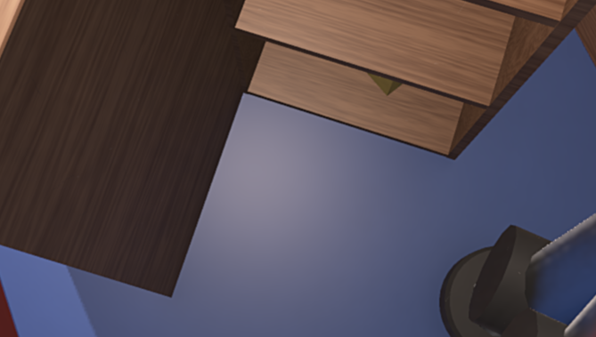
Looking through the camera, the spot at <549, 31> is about 44.8 centimetres away.
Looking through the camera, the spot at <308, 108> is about 74.8 centimetres away.
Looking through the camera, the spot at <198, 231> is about 72.7 centimetres away.
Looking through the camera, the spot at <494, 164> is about 74.5 centimetres away.
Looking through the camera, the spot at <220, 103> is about 65.7 centimetres away.
